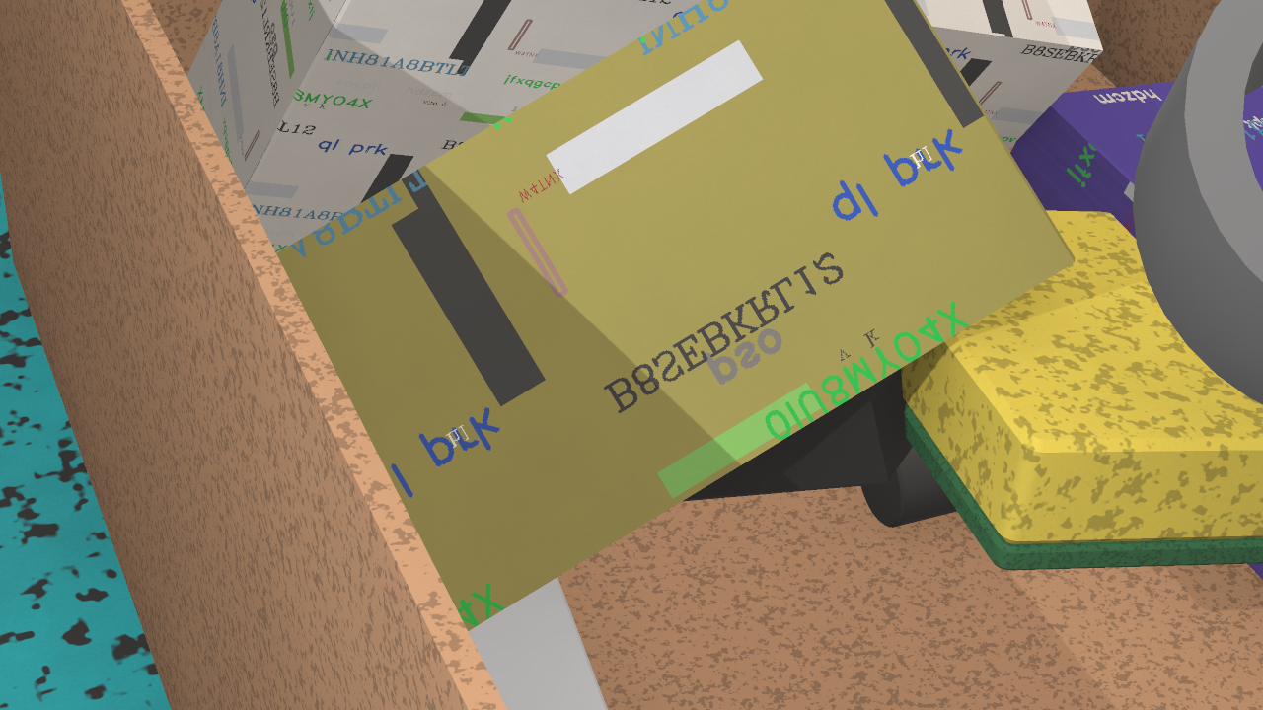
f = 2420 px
From the camera's point of view, which is nearer: the surface at column 767, row 687 or the box near column 664, row 275?
A) the box near column 664, row 275 B) the surface at column 767, row 687
A
How far apart are the sponge near column 1089, row 424 and the surface at column 755, row 314 in real space, point to point?
A) 7.5 cm B) 12.9 cm
A
the surface at column 755, row 314 vs the surface at column 1102, row 669, which is further away
A) the surface at column 755, row 314 B) the surface at column 1102, row 669
B
Checking: how far is the sponge near column 1089, row 424 from my camera right now?
A) 221.0 cm B) 105.9 cm C) 461.2 cm D) 50.7 cm
D
Tell me the distance from the viewpoint to the surface at column 299, row 123.
A) 188.9 cm B) 60.2 cm C) 106.7 cm D) 334.6 cm
B
Can you measure the box near column 664, row 275 to the surface at column 1069, row 672?
A) 5.4 cm B) 8.1 cm C) 18.2 cm D) 12.1 cm
C
how far behind the surface at column 550, row 302, depth-wise, is the surface at column 1216, row 679?
A) 10.9 cm B) 45.1 cm C) 17.5 cm D) 28.1 cm
A
